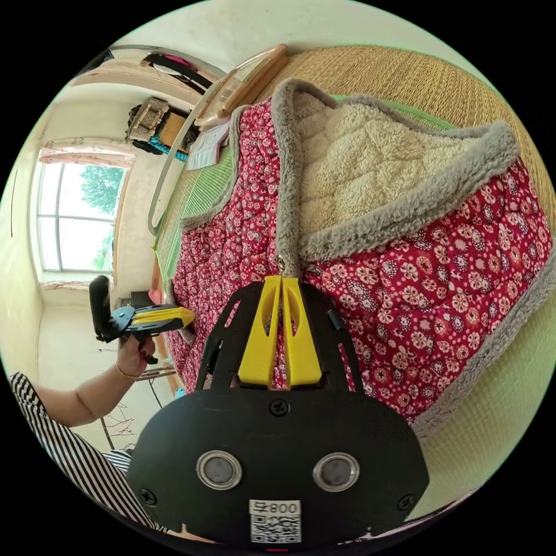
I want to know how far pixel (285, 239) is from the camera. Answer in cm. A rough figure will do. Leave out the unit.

16

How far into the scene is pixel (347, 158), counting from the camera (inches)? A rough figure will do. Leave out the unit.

5

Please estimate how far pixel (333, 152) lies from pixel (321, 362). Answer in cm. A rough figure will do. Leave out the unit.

19

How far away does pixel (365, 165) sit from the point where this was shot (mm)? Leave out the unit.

119

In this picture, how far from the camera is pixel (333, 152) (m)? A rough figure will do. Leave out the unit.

0.14

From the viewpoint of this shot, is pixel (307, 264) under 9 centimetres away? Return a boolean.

False

